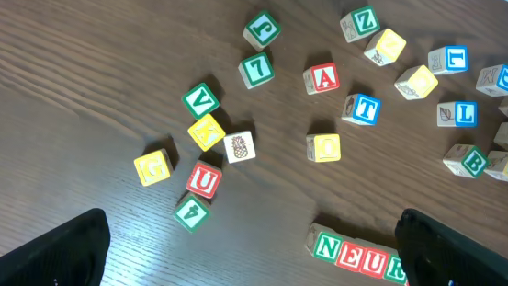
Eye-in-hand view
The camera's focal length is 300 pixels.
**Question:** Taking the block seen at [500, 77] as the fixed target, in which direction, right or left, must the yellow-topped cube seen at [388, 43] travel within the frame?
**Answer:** Right

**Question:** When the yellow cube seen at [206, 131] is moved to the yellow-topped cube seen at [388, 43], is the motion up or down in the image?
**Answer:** Up

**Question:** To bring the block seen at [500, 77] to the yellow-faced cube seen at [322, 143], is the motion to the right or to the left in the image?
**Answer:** Left

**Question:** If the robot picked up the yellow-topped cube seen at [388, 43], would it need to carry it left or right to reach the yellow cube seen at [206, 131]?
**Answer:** Left

